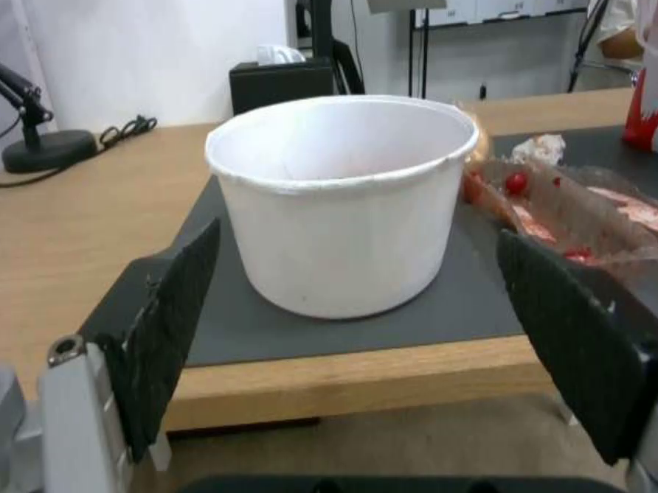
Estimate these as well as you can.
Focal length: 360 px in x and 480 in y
### Report the depth value at the spot at <529, 424>.
About 1.10 m.

### whether the spot at <495, 66> is farther from the viewer than the spot at <282, 436>
Write 1 for yes and 0 for no.
1

### From this vantage point, how far off is the spot at <445, 57>?
About 2.91 m.

